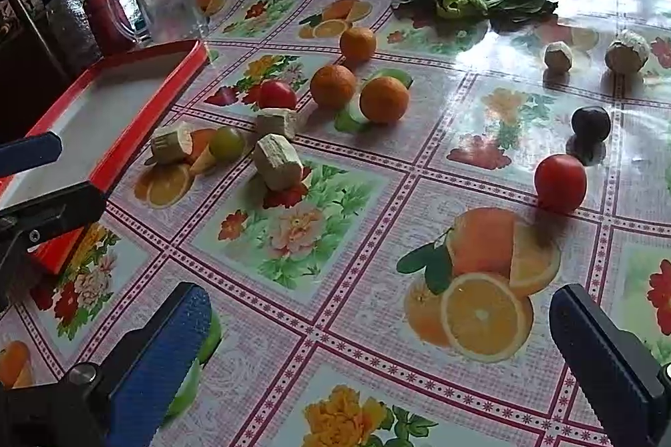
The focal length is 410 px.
Which one, the red tomato seen at (x=558, y=176) or the orange fruit seen at (x=384, y=98), is not the leftmost of the two?
[A] the orange fruit
[B] the red tomato

[B]

Would pushing the dark fruit seen at (x=591, y=122) away from the orange fruit seen at (x=384, y=98) send it rightward in this image?
[A] no
[B] yes

[B]

